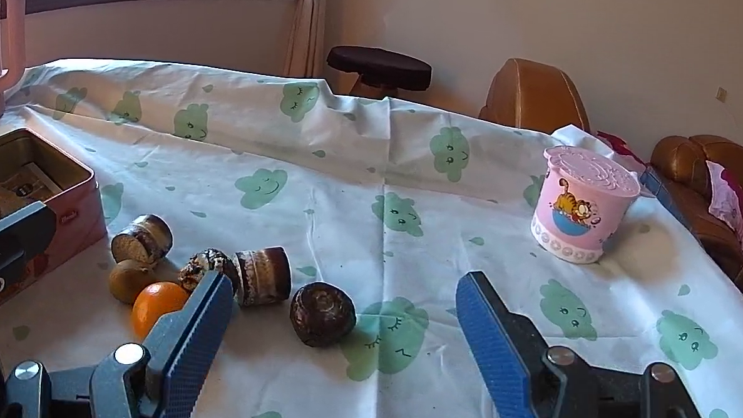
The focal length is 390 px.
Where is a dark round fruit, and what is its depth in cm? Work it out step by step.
Location: (323, 314)
Edges: (291, 325), (352, 301)
Size in pixels = √((352 - 291)² + (325 - 301)²) = 66 px
Physical size ≈ 3.6 cm
Distance from the camera = focal length · physical size / size in pixels = 390 · 3.6 / 66 = 21.3 cm
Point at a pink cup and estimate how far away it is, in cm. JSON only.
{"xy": [583, 209], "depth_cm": 28.5}
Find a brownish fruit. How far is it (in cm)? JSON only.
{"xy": [128, 279], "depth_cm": 18.9}
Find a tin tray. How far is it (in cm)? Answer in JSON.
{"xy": [79, 203], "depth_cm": 21.3}
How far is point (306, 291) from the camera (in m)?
0.207
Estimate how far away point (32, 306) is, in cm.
16.8
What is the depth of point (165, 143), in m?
0.377
